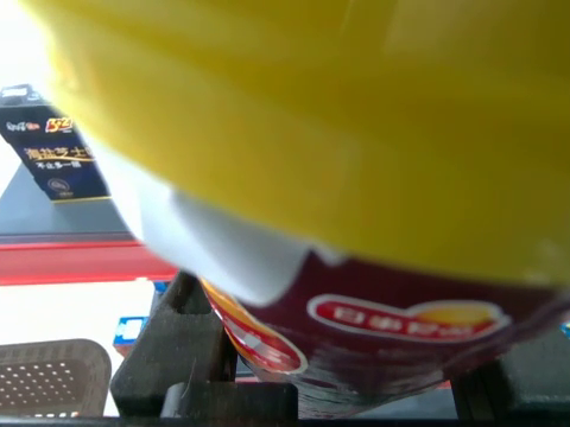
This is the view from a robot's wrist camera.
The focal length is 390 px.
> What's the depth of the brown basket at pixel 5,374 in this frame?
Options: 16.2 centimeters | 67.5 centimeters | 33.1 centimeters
33.1 centimeters
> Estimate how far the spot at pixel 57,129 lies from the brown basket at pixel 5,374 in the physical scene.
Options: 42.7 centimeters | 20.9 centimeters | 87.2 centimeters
20.9 centimeters
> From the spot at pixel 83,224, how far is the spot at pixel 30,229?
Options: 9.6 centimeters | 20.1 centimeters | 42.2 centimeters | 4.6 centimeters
4.6 centimeters
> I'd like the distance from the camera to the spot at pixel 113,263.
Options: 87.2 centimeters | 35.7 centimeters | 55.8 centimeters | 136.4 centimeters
35.7 centimeters
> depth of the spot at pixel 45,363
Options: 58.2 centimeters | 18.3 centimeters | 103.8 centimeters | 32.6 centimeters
32.6 centimeters
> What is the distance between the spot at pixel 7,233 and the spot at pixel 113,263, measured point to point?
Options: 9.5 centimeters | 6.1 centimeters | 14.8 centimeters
9.5 centimeters
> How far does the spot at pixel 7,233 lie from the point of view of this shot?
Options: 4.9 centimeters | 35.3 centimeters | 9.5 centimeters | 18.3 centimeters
35.3 centimeters
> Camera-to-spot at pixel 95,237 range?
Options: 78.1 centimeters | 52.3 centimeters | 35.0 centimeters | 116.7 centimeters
35.0 centimeters
